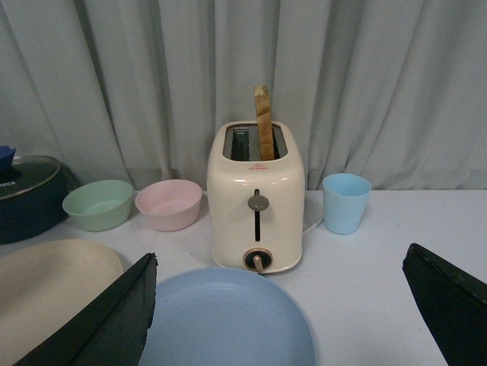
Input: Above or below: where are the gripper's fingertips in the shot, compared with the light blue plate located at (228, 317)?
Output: Above
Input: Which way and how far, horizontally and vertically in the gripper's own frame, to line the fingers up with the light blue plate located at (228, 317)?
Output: Left: 2.7 cm; down: 25.4 cm
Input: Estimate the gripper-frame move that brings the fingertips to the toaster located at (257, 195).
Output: Right: 0.7 cm; down: 11.3 cm; forward: 22.0 cm
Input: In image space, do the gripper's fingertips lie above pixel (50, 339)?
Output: Yep
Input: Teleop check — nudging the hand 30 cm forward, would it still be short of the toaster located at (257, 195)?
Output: Nope
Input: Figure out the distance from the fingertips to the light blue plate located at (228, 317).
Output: 30.3 cm
